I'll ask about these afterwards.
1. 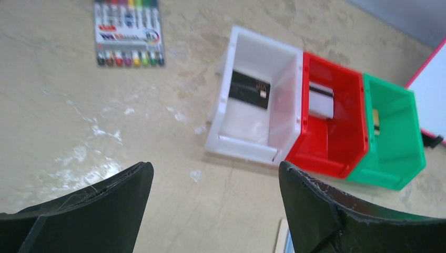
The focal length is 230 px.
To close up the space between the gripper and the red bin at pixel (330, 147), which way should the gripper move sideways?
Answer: Right
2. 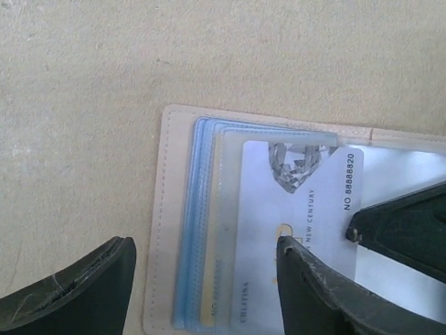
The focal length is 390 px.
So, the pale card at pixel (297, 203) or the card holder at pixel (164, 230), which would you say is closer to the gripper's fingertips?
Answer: The card holder
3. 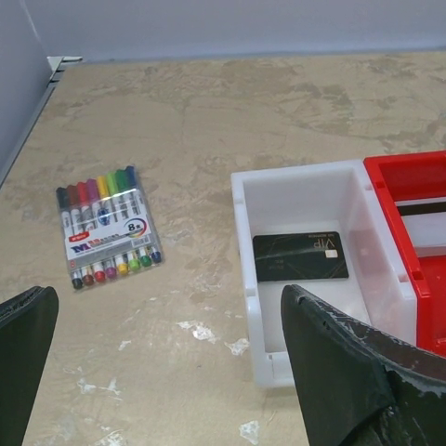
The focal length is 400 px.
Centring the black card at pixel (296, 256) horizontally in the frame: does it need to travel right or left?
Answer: Left
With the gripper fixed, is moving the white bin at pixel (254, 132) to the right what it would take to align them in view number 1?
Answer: No
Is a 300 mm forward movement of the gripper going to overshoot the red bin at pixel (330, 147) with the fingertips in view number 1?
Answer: Yes
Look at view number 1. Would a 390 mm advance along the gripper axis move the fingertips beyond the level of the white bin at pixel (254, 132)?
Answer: Yes
